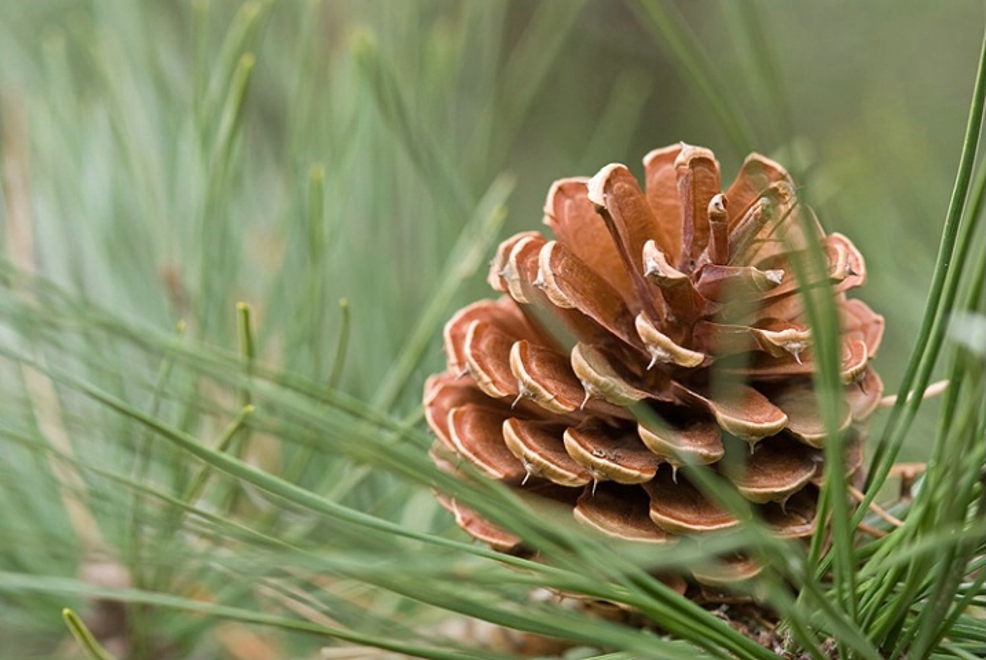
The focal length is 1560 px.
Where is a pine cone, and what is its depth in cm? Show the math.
Pixel: (656, 351)
Edges: (437, 442), (862, 268)
Size in the image = √((862 − 437)² + (442 − 268)²) = 459 px
Actual size ≈ 7.0 cm
Distance = focal length × actual size ÷ size in the image = 1560 × 7.0 ÷ 459 = 23.8 cm
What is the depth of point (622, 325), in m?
0.245
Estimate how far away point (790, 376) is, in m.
0.238
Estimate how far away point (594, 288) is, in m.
0.244
